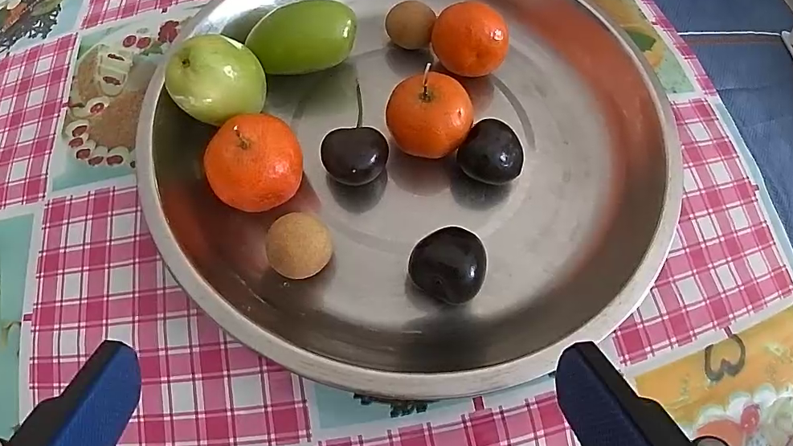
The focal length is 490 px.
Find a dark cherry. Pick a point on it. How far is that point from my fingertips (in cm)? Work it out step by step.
Where the fingertips would meet: at (348, 340), depth ≈ 12.9 cm
Dark cherry: at (447, 263), depth ≈ 17.1 cm
Ahead = object depth − fingertip depth = 17.1 − 12.9 = 4.2 cm
Right of the fingertips ≈ 3.6 cm
Down from the fingertips ≈ -1.6 cm
Distance = √(ahead² + right² + down²) = √(4.2² + 3.6² + (-1.6)²) = 5.8 cm
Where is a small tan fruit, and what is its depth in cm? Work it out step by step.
Position in the image: (300, 248)
Edge pixels: (299, 212), (299, 279)
Size in pixels = 279 − 212 = 67 px
Physical size ≈ 2.5 cm
Distance = focal length × physical size ÷ size in pixels = 490 × 2.5 ÷ 67 = 18.3 cm
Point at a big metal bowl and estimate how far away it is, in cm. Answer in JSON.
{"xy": [577, 237], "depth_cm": 19.3}
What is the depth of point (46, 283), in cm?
19.6
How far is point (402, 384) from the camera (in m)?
0.142
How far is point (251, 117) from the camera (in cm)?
19.2
